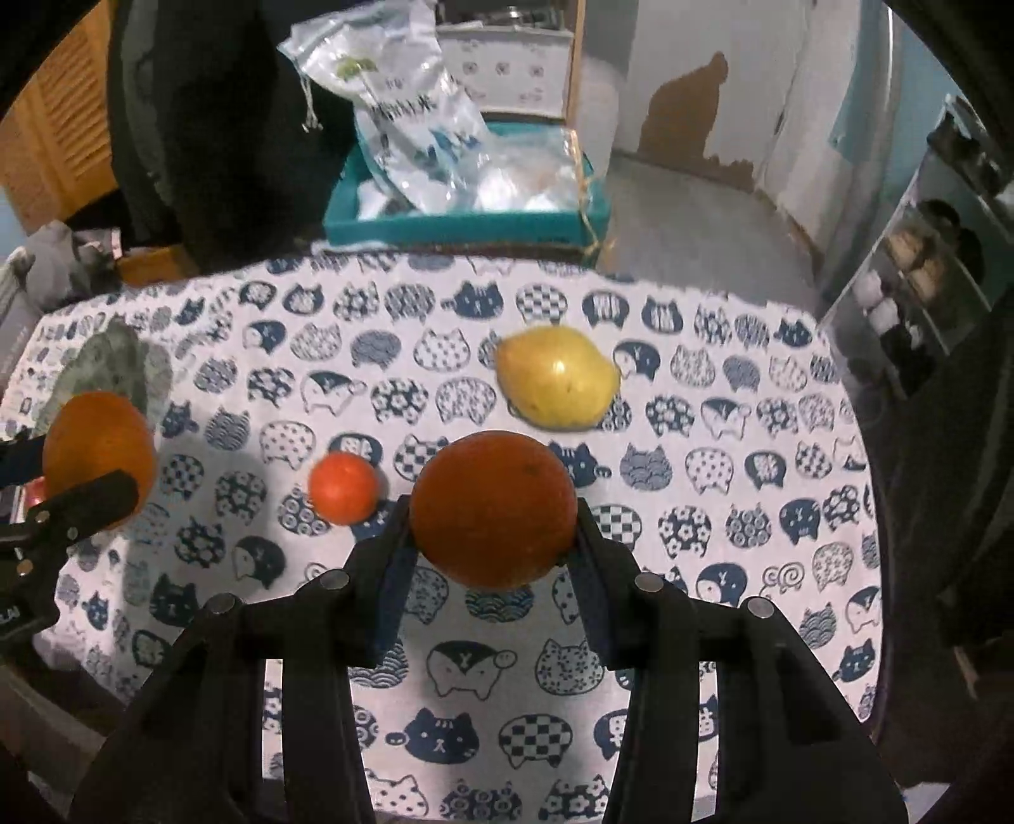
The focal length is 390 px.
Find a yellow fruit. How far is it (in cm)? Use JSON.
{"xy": [561, 385], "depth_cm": 22.7}
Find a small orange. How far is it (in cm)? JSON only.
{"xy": [343, 482], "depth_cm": 20.6}
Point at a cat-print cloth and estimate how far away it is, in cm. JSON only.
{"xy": [723, 461], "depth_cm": 25.4}
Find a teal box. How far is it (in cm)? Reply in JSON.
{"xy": [413, 230], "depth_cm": 41.1}
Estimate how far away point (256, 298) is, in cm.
29.6
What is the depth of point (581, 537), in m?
0.092
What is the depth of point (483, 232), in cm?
42.1
